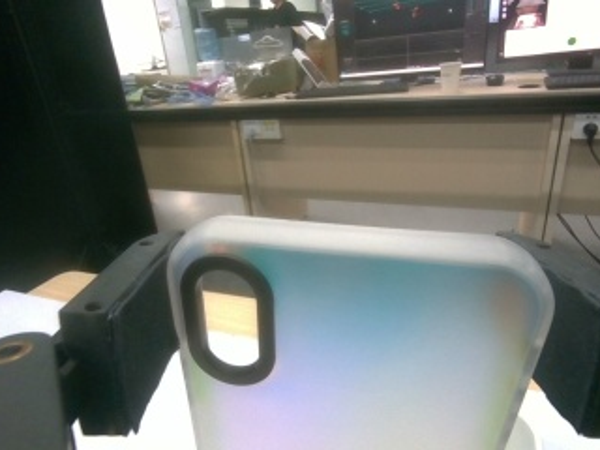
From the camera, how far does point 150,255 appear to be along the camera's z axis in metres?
0.088

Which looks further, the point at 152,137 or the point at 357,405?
the point at 152,137

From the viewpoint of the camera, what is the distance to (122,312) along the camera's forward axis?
0.238ft

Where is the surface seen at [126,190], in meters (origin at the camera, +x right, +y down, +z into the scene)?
(-0.623, -0.125, 1.466)

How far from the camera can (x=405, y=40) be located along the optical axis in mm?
1678

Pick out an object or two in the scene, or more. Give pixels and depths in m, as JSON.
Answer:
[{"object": "frosted translucent phone case", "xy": [364, 338], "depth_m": 0.079}]

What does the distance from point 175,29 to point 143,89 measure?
0.605 metres

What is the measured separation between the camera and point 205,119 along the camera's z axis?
1.601 m

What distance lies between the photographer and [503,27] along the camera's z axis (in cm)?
154.8

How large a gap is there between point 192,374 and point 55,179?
163.2 centimetres

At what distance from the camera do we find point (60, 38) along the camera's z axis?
50.70 inches

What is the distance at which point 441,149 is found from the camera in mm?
1470

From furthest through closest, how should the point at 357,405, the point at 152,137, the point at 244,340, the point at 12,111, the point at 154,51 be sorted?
the point at 154,51
the point at 152,137
the point at 12,111
the point at 244,340
the point at 357,405

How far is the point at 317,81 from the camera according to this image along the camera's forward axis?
1.774 metres

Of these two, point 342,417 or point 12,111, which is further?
point 12,111

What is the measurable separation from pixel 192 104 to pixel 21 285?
946 millimetres

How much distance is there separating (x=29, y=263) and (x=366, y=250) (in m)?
1.623

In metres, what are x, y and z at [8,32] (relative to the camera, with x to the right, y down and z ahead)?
(-0.891, -0.588, 1.241)
